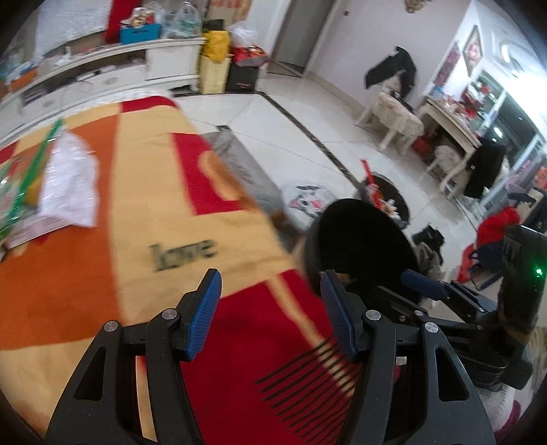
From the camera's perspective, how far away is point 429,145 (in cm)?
216.5

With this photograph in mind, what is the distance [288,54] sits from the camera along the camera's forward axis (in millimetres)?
2908

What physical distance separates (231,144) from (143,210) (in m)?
1.01

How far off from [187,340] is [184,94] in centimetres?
180.4

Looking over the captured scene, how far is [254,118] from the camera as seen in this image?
4.407 feet

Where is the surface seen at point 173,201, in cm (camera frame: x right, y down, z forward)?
(-9.8, -2.3, 19.5)

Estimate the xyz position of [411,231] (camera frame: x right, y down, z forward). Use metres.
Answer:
(0.921, 0.054, 1.161)

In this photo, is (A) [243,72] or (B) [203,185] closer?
(B) [203,185]

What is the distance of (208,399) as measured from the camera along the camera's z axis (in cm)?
10.6

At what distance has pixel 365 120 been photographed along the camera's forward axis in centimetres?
187.3

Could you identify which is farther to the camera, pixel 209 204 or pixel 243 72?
pixel 243 72

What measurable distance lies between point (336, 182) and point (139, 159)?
3.671ft

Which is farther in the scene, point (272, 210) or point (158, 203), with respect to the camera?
point (272, 210)

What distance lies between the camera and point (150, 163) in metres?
0.21

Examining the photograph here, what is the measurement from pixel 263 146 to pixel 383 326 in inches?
47.19

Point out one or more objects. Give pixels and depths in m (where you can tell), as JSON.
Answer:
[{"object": "cat-face stool", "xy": [307, 202], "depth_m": 0.736}, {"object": "crumpled clear wrapper", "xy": [68, 178]}]

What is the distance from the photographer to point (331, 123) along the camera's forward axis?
172.2cm

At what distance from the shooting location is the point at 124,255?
14.8 cm
